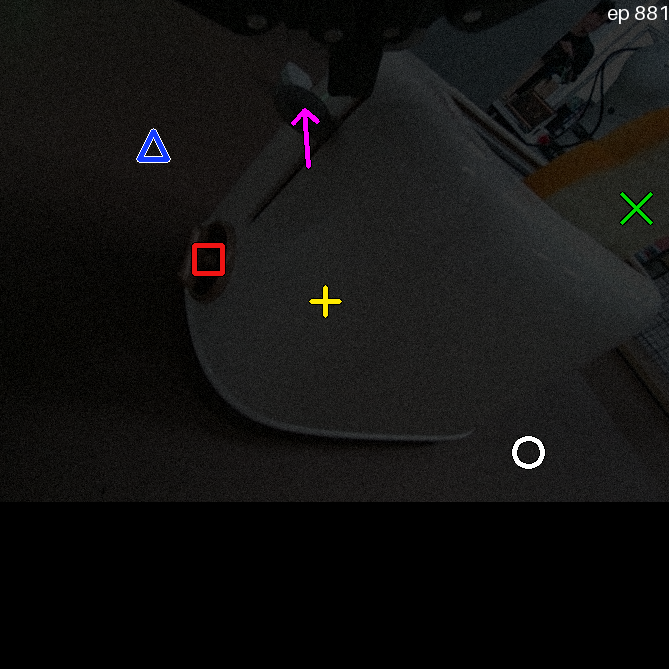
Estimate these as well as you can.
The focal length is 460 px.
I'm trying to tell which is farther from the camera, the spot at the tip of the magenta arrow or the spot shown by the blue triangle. spot shown by the blue triangle
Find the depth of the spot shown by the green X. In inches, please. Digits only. 8.2
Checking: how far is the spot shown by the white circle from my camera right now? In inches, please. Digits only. 15.1
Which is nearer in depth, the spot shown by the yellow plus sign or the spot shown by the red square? spot shown by the yellow plus sign
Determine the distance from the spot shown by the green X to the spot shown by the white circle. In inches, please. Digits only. 10.0
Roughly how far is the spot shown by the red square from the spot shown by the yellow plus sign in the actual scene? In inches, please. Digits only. 2.7
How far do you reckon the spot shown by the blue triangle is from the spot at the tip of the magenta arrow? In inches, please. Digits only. 7.5
